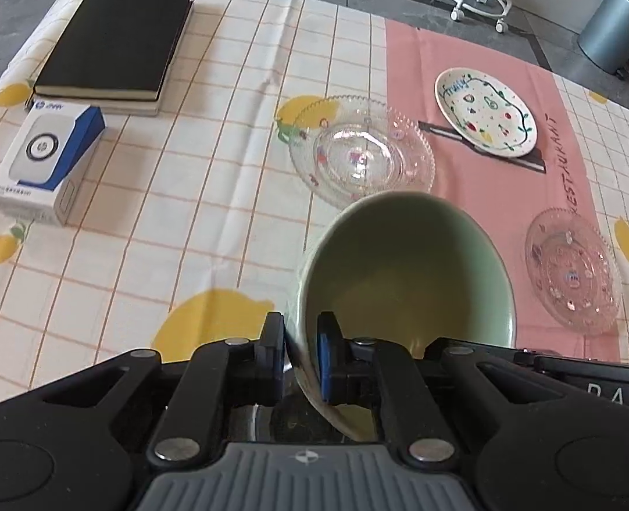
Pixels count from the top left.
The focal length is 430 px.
How far is the checked tablecloth seen at (199, 203) from me, looking through this camera? Answer in a sentence. Answer: Its depth is about 36.1 centimetres.
how far the bin seen at (620, 25) from the black notebook seen at (115, 46)
Answer in a sentence. Answer: It comes to 177.2 centimetres.
Assess if the point at (562, 353) is at a larger distance from the camera than the bin seen at (620, 25). Answer: No
Which would the camera see as farther away: the white fruit-pattern plate seen at (485, 111) or the black notebook seen at (115, 46)? Answer in a sentence. Answer: The white fruit-pattern plate is more distant.
What's the camera's distance to the white-and-blue box seen at (45, 163)? Answer in a sentence. Answer: Its depth is about 31.1 centimetres.
